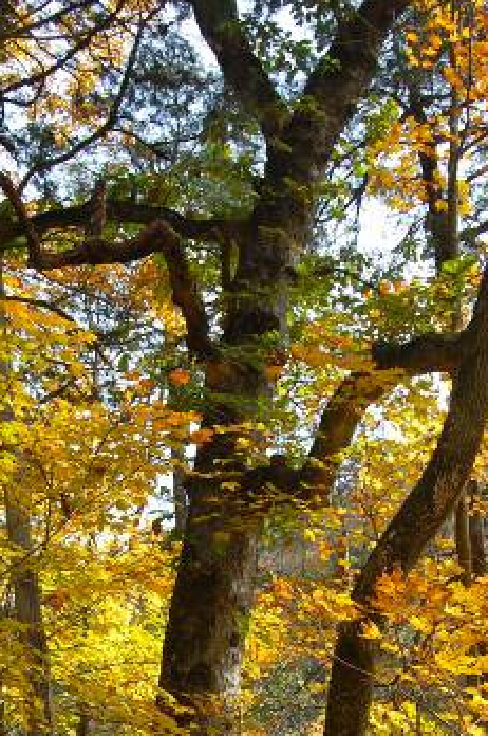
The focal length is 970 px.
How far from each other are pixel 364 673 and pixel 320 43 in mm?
4633

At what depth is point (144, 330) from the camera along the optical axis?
24.3 ft

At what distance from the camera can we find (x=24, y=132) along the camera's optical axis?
754 cm

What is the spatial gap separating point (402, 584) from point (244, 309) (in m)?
2.69

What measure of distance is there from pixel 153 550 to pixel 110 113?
329 centimetres

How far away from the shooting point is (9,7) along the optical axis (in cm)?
635

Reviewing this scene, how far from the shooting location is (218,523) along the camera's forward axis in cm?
574

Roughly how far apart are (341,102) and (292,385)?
7.02ft

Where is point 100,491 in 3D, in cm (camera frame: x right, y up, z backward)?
(-71, -61, -473)

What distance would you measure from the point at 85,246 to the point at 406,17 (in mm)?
2963

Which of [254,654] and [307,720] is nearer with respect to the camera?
[254,654]

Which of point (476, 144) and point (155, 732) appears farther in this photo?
point (476, 144)

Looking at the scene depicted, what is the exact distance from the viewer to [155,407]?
4.86 metres

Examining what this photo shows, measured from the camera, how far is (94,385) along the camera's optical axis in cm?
627

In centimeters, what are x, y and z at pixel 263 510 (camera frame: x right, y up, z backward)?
(11, -82, -549)

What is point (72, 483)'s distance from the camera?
452 centimetres

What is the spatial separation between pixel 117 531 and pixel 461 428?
7.25 feet

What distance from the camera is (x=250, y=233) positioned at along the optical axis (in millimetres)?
6743

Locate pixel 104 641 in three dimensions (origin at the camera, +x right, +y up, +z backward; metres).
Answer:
(-1.17, -2.29, -7.86)

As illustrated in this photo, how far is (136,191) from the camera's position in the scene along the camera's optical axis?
23.3 ft

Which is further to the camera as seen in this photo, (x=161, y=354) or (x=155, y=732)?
(x=161, y=354)

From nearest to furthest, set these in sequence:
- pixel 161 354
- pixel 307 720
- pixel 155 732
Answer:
pixel 155 732, pixel 161 354, pixel 307 720

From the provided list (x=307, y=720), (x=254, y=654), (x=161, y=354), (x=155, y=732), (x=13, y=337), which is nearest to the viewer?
(x=13, y=337)
